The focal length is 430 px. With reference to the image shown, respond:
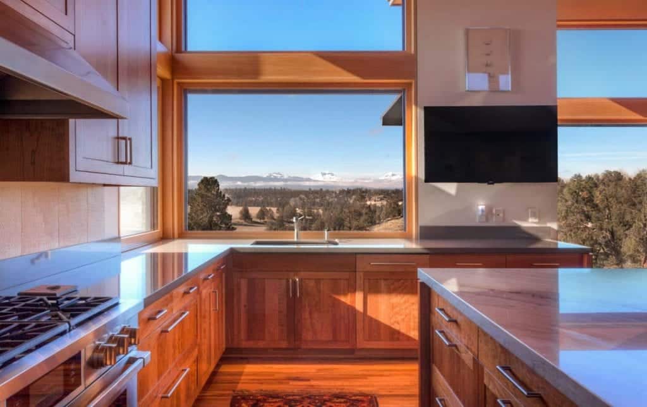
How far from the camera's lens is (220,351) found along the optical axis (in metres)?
3.04

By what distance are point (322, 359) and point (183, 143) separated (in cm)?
223

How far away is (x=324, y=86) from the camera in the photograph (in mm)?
3883

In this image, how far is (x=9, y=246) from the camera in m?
1.72

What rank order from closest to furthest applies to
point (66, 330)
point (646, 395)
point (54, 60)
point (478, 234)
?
point (646, 395)
point (66, 330)
point (54, 60)
point (478, 234)

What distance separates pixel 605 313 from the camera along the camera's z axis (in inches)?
47.5

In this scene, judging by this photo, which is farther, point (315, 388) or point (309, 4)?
point (309, 4)

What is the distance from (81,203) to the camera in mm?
2262

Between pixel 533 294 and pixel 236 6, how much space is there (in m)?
3.56

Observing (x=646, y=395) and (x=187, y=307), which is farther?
(x=187, y=307)

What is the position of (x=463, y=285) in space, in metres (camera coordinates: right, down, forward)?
(0.54, 0.32, 1.65)

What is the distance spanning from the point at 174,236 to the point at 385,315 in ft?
6.44

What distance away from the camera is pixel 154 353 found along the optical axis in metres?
1.80

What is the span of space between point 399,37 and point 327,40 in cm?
65

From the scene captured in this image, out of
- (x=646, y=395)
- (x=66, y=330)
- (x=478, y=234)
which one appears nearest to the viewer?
(x=646, y=395)

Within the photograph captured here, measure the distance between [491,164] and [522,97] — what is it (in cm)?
66

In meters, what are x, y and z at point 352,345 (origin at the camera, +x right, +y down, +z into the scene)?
(0.22, 1.07, 3.24)

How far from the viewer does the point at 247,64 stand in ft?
12.3

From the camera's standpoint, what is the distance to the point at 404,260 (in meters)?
3.21

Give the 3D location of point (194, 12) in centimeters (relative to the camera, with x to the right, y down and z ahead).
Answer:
(-118, -174, 392)

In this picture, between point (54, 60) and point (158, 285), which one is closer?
point (54, 60)

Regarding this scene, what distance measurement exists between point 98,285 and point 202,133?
90.9 inches

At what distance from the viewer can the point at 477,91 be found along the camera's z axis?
3734 mm
